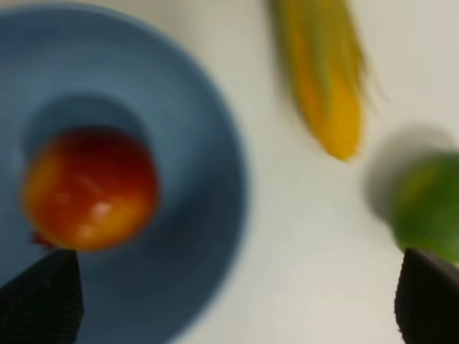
What is the fingertip distance to the lime at column 433, row 208? (Unit: cm) Round it.
=> Approximately 20 cm.
What is the fingertip distance to the pomegranate at column 90, row 188? (Unit: cm) Round it.
=> Approximately 14 cm.
What is the fingertip distance to the bowl at column 216, row 143? (Unit: cm) Round it.
=> Approximately 15 cm.
